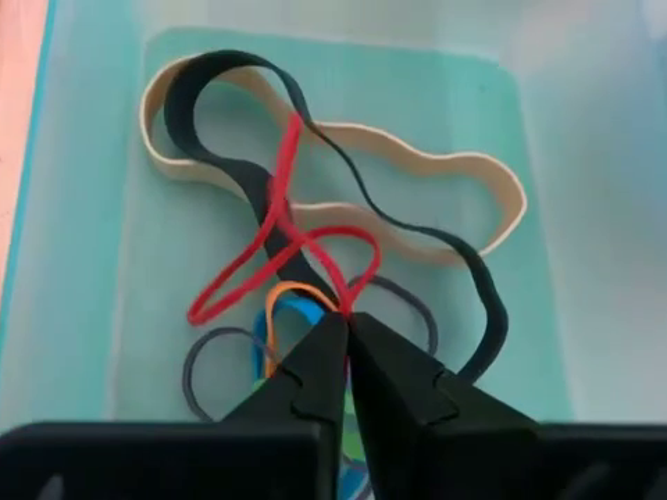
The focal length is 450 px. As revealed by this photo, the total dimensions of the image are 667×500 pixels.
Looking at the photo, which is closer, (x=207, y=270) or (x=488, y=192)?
(x=207, y=270)

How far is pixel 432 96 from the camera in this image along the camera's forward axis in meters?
0.202

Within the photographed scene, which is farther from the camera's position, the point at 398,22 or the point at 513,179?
the point at 398,22

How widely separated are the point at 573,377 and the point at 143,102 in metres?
0.189

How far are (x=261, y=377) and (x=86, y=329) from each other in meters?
0.060

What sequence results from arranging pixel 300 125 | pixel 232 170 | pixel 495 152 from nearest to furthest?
pixel 232 170
pixel 300 125
pixel 495 152

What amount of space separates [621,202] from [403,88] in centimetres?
10.8

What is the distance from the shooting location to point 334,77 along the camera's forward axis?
19.4 cm

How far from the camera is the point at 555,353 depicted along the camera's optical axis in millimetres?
178

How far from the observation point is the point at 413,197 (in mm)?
184

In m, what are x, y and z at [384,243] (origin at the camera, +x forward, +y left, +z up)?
(0.174, -0.019, 0.002)

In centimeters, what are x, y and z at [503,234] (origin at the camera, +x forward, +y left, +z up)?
(17.8, -6.5, 0.6)

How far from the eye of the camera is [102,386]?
140 mm

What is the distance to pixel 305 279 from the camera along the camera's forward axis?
151 mm

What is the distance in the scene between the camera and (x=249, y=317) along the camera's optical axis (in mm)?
156

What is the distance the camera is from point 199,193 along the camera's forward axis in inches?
6.51

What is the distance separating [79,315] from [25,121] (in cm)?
7.7

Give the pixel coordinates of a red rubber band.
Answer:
[278,209]
